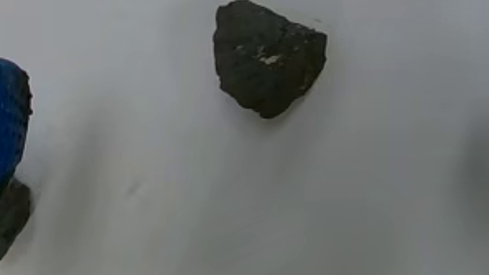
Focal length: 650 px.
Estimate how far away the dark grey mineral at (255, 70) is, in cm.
14.2
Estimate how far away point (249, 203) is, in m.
0.171
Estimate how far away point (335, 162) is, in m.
0.165
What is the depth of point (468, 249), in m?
0.168
